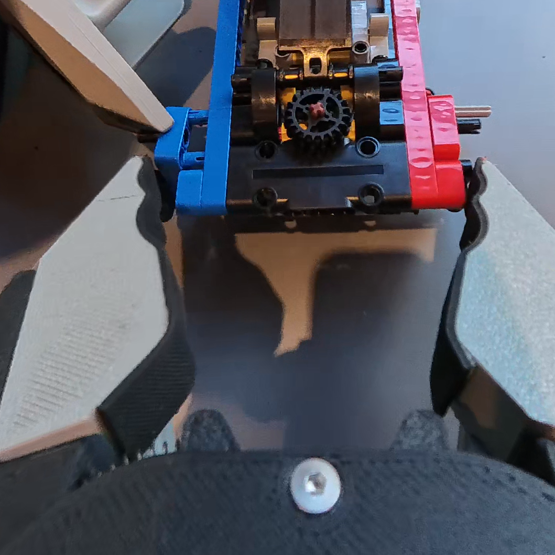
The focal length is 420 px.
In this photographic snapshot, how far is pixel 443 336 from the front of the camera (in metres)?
0.07

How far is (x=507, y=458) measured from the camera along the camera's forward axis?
0.223ft

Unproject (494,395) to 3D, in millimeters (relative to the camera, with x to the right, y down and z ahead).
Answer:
(33, 17, 66)

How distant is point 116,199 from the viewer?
0.357ft

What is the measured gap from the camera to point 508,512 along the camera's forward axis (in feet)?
0.17

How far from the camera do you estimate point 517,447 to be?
6.5 cm

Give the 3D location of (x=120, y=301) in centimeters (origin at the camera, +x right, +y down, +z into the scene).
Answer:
(-2.9, 0.3, 8.4)

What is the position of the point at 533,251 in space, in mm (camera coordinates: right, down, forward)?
(56, -7, 88)

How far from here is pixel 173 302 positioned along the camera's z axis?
0.08 m

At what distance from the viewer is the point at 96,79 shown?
126mm

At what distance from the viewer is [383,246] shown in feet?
0.55

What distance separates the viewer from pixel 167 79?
7.79 inches
